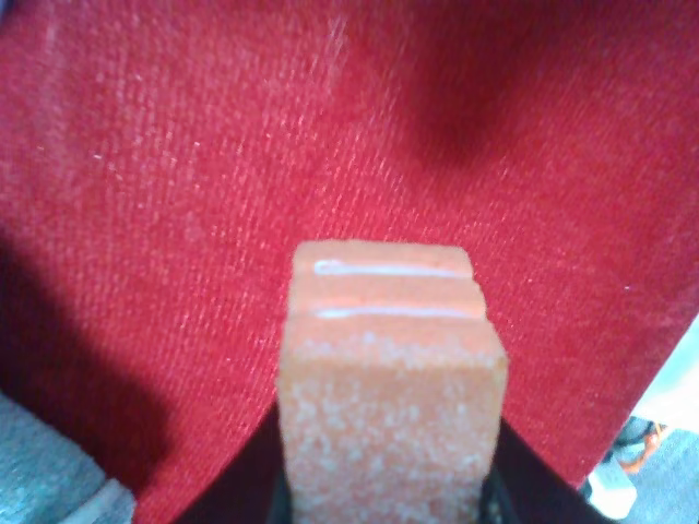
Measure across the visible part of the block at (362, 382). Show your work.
True size ≈ 2.7 cm
Endpoints: (276, 382), (506, 382)
Size in pixels = 506 - 276 = 230 px
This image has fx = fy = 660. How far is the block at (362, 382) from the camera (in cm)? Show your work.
Depth = focal length * true size / size in pixels = 660 * 2.7 / 230 = 7.7 cm
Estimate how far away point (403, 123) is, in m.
0.191
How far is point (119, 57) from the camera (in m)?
0.173
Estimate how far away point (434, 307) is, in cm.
8.7
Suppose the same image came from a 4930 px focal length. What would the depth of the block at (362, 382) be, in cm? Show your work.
Depth = focal length * true size / size in pixels = 4930 * 2.7 / 230 = 57.9 cm
